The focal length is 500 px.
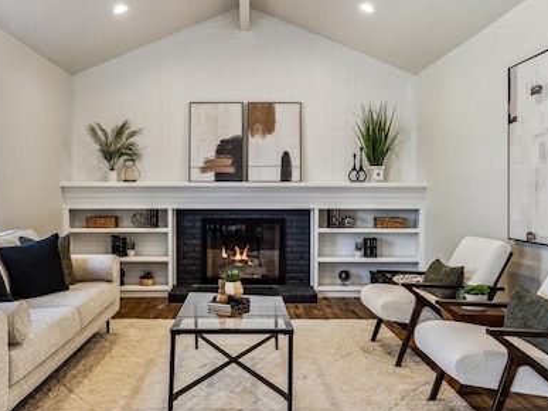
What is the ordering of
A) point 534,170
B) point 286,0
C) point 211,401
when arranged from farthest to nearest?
point 286,0 > point 534,170 > point 211,401

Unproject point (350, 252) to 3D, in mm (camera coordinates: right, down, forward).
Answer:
(942, 593, 6266)

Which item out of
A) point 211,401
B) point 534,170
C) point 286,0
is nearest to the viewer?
point 211,401

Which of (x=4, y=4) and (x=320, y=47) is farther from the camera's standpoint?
(x=320, y=47)

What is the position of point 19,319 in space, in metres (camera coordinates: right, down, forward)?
(-1.28, 0.57, 2.41)

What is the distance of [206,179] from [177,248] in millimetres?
915

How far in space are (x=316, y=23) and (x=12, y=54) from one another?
3.28 metres

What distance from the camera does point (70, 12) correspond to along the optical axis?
4425mm

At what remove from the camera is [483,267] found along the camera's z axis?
147 inches

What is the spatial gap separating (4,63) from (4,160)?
0.87 metres

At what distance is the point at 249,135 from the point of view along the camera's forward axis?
19.8 ft

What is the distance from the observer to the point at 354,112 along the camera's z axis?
621 cm

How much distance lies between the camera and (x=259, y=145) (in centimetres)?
604

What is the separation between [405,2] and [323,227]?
2687 millimetres

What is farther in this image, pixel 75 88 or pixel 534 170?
pixel 75 88

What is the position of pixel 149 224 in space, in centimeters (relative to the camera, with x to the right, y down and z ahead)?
(-152, 23, 595)

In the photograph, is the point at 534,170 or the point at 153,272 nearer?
the point at 534,170

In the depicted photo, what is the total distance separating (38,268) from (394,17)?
12.9ft

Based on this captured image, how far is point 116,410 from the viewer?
2.70 metres

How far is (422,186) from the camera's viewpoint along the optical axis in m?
5.94

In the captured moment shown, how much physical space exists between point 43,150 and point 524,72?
4504 mm

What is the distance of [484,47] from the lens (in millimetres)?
4509

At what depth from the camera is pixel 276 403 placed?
2.85 metres
